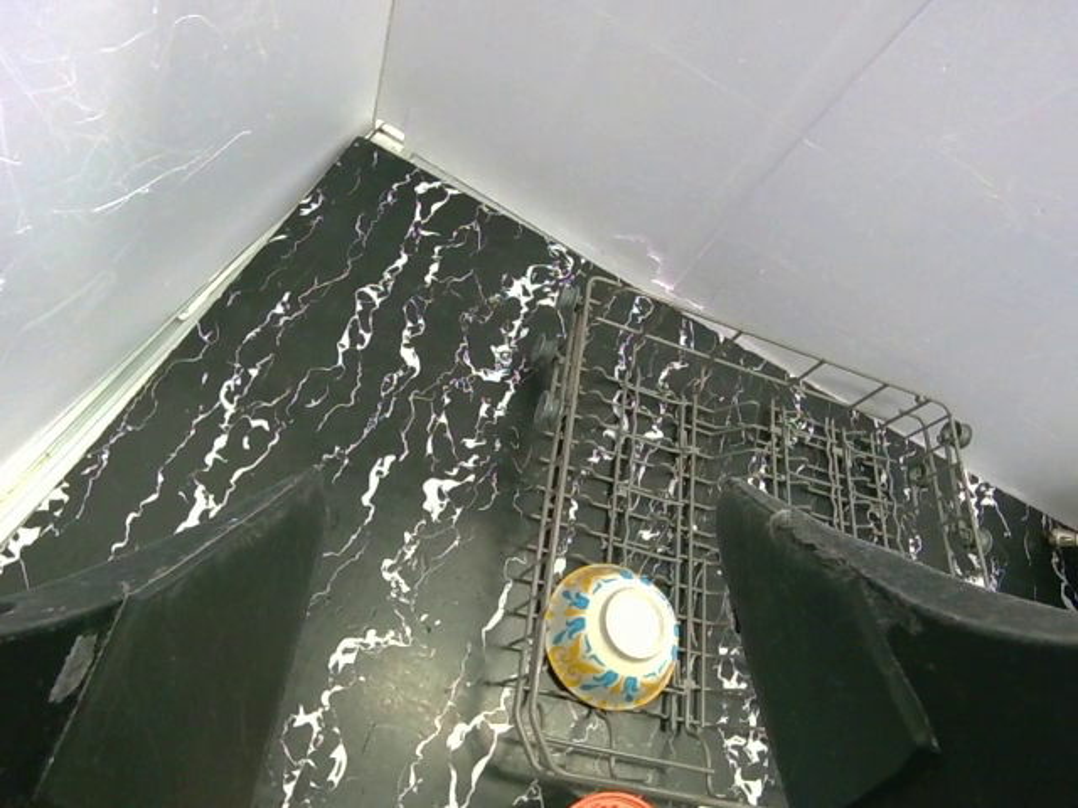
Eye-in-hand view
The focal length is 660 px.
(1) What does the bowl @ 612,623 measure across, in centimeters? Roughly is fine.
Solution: About 11 centimeters across.
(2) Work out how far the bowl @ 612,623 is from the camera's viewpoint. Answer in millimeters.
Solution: 512 millimeters.
